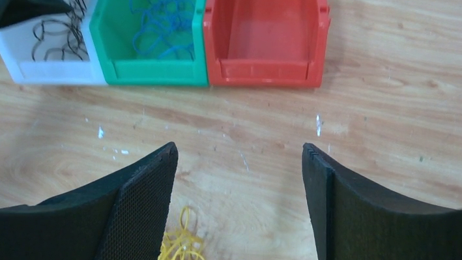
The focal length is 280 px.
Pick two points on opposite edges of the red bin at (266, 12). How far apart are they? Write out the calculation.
Actual span ≈ 12.0 cm
Opposite edges: (203, 23), (329, 23)
Span in the image = 329 - 203 = 126 px
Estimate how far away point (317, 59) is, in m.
0.278
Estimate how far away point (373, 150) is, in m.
0.289
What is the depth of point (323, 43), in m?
0.269
